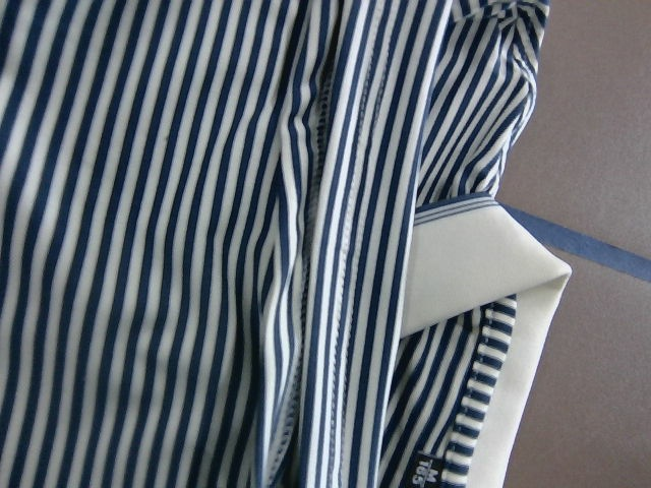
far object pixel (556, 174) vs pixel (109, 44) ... Pixel (556, 174).
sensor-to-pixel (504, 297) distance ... 0.175 m.
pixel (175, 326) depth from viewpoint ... 0.141 m.
